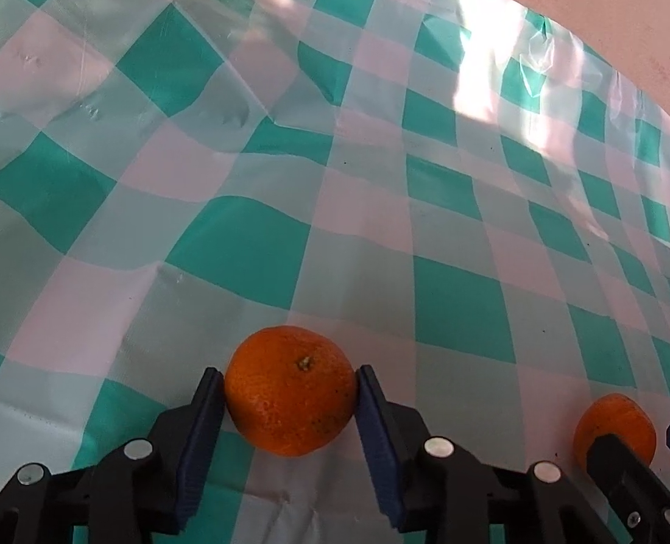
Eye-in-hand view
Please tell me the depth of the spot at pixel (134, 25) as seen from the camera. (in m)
0.152 m

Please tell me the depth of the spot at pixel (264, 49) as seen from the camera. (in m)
0.240 m

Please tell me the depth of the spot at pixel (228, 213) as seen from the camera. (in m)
0.180 m

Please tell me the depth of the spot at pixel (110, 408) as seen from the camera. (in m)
0.094 m

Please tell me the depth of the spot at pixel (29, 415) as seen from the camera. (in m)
0.088 m

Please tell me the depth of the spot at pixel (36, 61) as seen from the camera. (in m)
0.114 m

